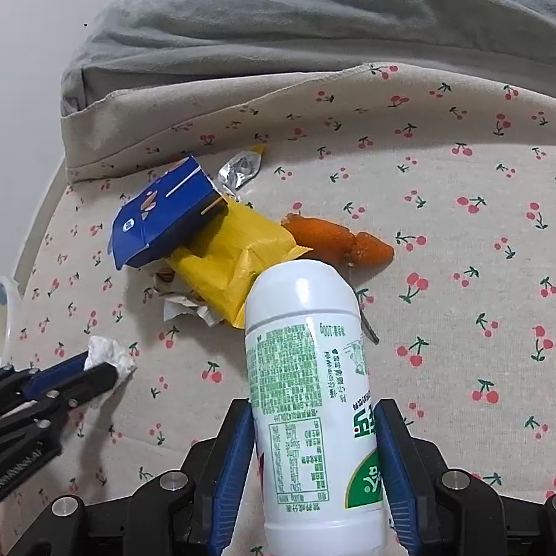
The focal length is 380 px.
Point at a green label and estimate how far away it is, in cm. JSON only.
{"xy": [312, 416], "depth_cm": 9.5}
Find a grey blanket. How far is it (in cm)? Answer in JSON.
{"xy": [373, 8], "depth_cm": 17.8}
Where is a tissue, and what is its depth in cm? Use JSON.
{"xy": [107, 352], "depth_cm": 21.6}
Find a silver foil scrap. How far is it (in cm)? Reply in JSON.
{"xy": [239, 168], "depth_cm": 25.8}
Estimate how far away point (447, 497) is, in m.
0.067
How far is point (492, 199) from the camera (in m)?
0.202
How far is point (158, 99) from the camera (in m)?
0.220
